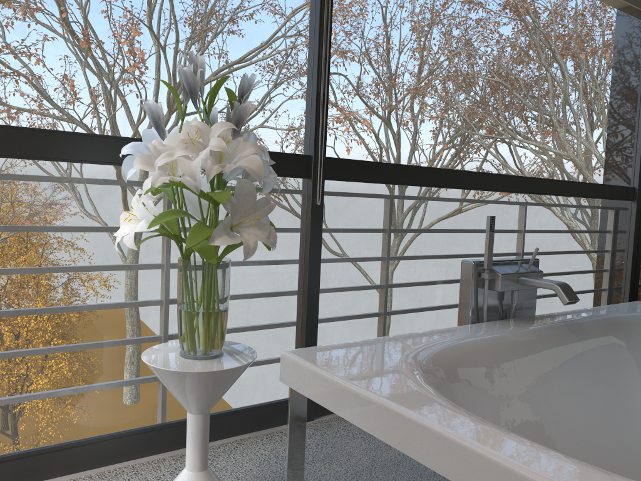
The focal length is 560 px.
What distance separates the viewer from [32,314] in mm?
5059

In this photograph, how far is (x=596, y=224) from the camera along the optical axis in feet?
57.9

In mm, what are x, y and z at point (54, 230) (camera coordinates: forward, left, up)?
(4940, 2365, 37)

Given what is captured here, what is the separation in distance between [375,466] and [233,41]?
2.70 m

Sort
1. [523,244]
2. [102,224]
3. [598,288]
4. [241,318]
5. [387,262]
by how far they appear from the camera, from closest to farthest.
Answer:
1. [241,318]
2. [387,262]
3. [523,244]
4. [598,288]
5. [102,224]

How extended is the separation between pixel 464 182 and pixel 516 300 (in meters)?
0.82

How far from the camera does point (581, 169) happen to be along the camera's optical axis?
42.6ft

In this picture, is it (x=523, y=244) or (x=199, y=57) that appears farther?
(x=523, y=244)

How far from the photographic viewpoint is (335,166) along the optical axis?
2267 millimetres

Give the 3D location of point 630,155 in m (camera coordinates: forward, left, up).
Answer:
(7.05, -3.93, 1.02)

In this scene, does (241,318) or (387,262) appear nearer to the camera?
(241,318)

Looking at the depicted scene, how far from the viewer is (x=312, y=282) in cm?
223

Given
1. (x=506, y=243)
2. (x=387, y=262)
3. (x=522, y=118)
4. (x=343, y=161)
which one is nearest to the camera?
(x=343, y=161)

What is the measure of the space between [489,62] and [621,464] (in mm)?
16698

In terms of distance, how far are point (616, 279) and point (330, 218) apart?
486 cm

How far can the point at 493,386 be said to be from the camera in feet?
5.50

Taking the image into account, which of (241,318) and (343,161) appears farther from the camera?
(241,318)

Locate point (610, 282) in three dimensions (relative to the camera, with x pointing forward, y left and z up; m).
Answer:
(6.88, -3.59, -0.58)

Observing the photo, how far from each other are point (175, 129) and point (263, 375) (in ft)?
6.91

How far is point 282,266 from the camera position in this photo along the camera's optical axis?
137 inches

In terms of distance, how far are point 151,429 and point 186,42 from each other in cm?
1322

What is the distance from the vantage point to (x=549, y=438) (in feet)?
5.70

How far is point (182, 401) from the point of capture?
1.46 meters
